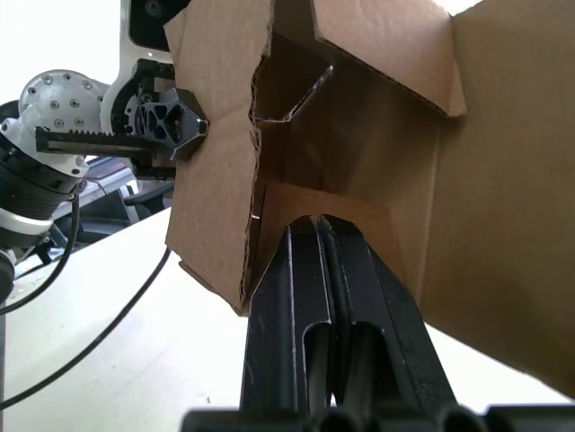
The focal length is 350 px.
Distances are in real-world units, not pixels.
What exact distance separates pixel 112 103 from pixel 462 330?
20.0 centimetres

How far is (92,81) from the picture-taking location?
233mm

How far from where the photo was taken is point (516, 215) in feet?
0.271

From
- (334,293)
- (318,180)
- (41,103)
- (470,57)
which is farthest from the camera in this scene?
(41,103)

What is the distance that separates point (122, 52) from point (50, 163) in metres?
0.098

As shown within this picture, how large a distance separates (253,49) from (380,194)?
63 millimetres

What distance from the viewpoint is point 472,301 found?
0.089 m

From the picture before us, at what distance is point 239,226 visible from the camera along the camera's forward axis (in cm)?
8.8

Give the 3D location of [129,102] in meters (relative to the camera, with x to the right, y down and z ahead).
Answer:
(-0.087, -0.061, 0.191)

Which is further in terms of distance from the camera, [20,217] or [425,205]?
[20,217]

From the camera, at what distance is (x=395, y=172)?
117mm

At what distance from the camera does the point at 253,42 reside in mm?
86

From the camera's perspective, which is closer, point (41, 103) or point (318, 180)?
point (318, 180)

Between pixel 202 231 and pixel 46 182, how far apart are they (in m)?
0.193

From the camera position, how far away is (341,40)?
79 mm

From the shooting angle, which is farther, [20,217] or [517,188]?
[20,217]

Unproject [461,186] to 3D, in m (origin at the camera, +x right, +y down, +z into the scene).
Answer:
(0.046, -0.008, 0.095)

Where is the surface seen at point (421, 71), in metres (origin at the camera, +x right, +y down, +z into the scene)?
(0.034, -0.037, 0.092)

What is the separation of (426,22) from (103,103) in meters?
0.181

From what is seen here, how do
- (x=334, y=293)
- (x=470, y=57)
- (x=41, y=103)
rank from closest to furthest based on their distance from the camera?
(x=334, y=293), (x=470, y=57), (x=41, y=103)

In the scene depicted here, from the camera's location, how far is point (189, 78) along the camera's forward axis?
12.9 cm

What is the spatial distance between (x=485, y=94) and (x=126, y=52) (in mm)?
177

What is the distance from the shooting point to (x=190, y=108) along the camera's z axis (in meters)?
0.117
